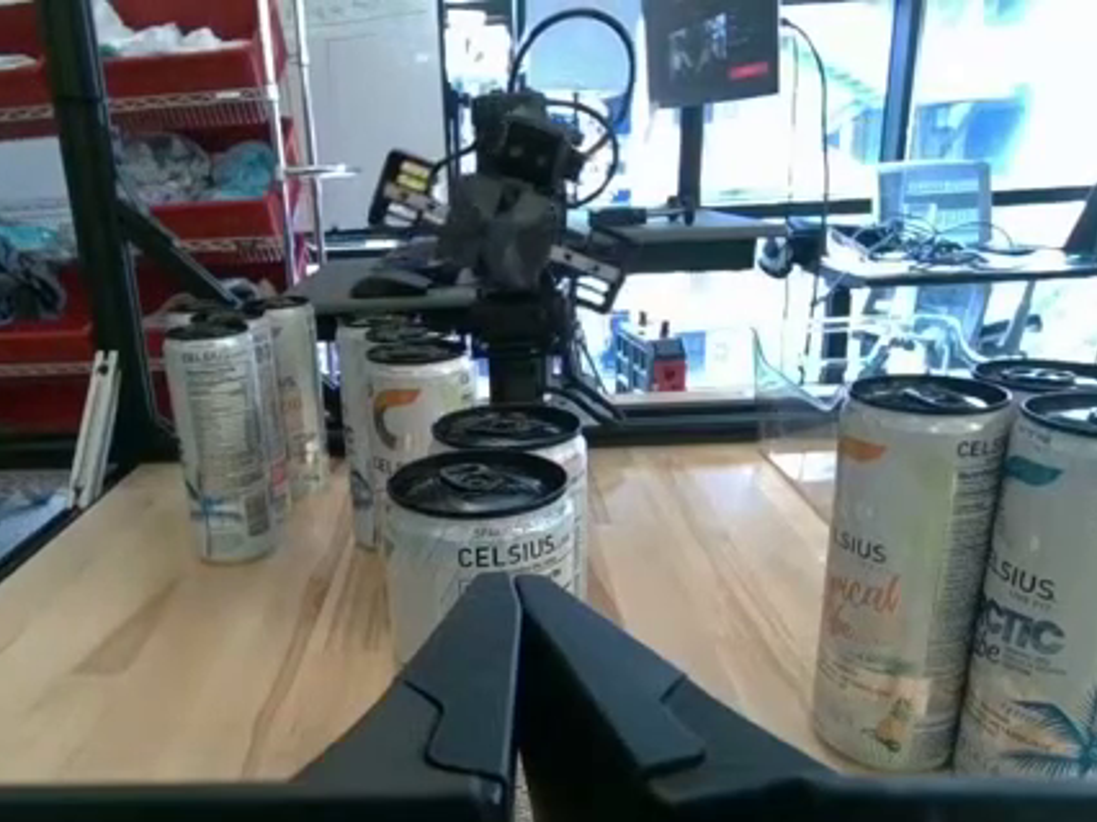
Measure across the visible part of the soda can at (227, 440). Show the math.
Physical size ≈ 5.1 cm
Opposite edges: (181, 448), (260, 435)
Apparent size = sqrt((260 - 181)^2 + (448 - 435)^2) = 80 px
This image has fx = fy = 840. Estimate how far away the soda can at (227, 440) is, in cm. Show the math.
Distance from the camera = focal length * physical size / apparent size = 840 * 5.1 / 80 = 53.5 cm
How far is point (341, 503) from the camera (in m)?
0.667
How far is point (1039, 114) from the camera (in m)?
3.241
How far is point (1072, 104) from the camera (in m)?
3.188
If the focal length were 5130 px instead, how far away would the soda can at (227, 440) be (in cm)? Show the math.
Distance from the camera = focal length * physical size / apparent size = 5130 * 5.1 / 80 = 327.0 cm
